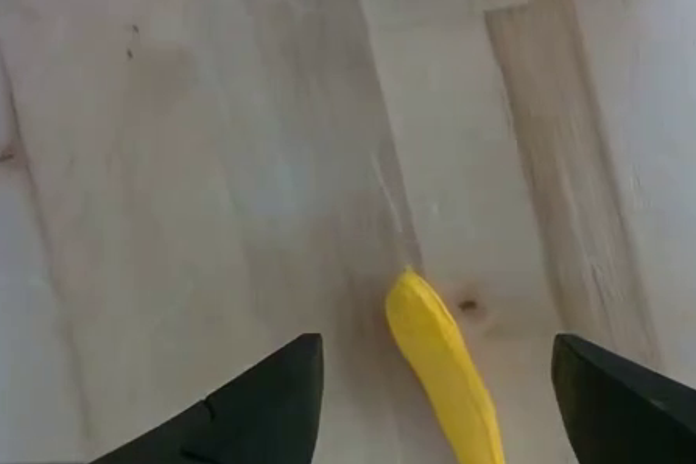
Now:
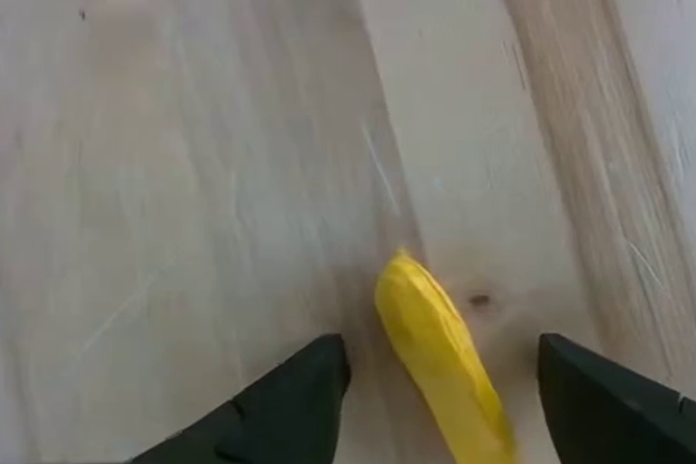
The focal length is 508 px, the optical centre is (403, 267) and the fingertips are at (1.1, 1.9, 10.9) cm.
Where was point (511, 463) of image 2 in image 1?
[494, 437]
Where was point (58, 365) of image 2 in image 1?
[109, 358]
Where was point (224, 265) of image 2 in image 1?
[257, 275]
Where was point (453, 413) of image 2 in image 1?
[447, 397]
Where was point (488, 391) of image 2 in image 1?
[476, 381]
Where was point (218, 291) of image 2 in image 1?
[251, 297]
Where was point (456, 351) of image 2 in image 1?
[451, 349]
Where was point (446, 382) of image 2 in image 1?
[441, 373]
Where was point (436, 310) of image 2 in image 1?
[435, 316]
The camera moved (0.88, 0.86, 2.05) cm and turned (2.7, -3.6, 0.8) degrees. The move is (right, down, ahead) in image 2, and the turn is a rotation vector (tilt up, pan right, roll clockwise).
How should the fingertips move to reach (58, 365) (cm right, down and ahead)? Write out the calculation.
In image 1: (109, 358)
Lens distortion: small
Corrected for the turn = (109, 358) rotated by (-2.7, 3.6, -0.8) degrees = (149, 383)
Disparity in x = 149 - 58 = 91 px
Pixels from centre = 149 - 403 = -254 px
Depth = (focal length * move right - pixels from centre * move ahead) / disparity = (508 * 0.88 - (-254) * 2.05) / 91 = (447.04 - (-520.7)) / 91 = 967.74 / 91 = 10.6 cm
Right of the camera = (x - centre x) * depth / focal length = (58 - 403) * 10.6 / 508 = -7.2 cm
Down from the camera = (y - centre y) * depth / focal length = (365 - 267) * 10.6 / 508 = 2.0 cm
From the fingertips = (right, down, depth) - fingertips = (-7.2, 2.0, 10.6) - (1.1, 1.9, 10.9) = (-8.3, 0.1, -0.3) cm
Between the fingers? no
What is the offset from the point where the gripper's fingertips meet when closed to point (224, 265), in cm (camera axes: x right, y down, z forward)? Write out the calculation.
In image 1: (257, 275)
Lens distortion: small
Corrected for the turn = (257, 275) rotated by (-2.7, 3.6, -0.8) degrees = (291, 300)
Disparity in x = 291 - 224 = 67 px
Pixels from centre = 291 - 403 = -112 px
Depth = (focal length * move right - pixels from centre * move ahead) / disparity = (508 * 0.88 - (-112) * 2.05) / 67 = (447.04 - (-229.6)) / 67 = 676.64 / 67 = 10.1 cm
Right of the camera = (x - centre x) * depth / focal length = (224 - 403) * 10.1 / 508 = -3.6 cm
Down from the camera = (y - centre y) * depth / focal length = (265 - 267) * 10.1 / 508 = 0.0 cm
From the fingertips = (right, down, depth) - fingertips = (-3.6, 0.0, 10.1) - (1.1, 1.9, 10.9) = (-4.7, -1.9, -0.8) cm
Between the fingers? no
